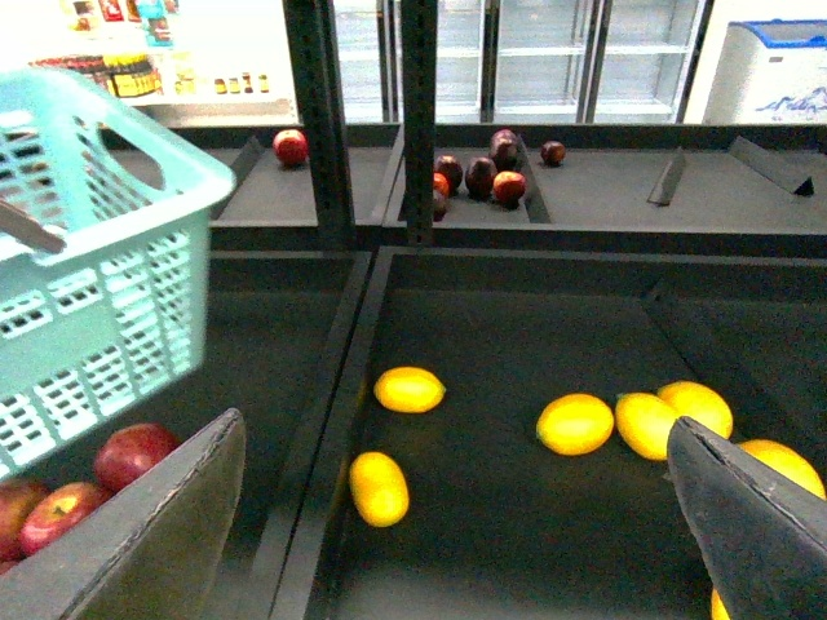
fingertips—the basket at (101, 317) distance? Measure in centimeters. Tell me briefly. roughly 33.0 cm
